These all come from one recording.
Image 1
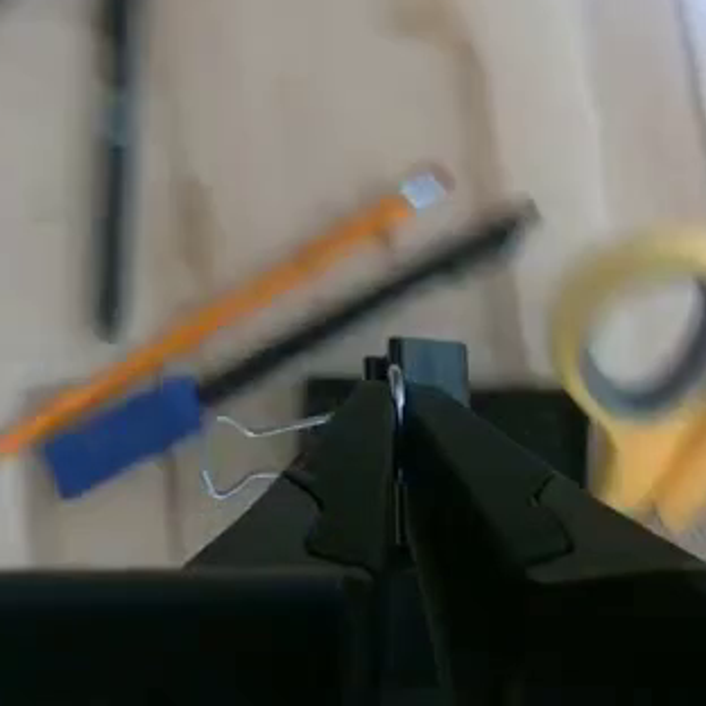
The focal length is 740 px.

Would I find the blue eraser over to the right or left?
left
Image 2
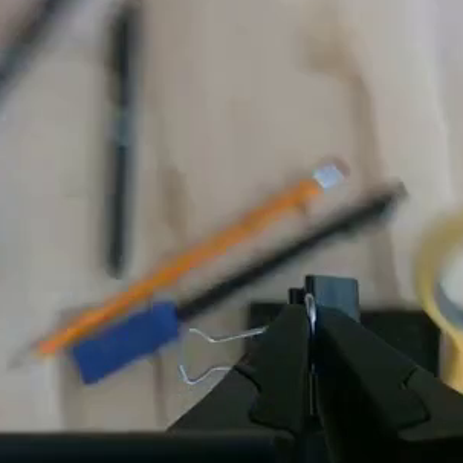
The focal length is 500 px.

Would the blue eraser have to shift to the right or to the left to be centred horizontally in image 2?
right
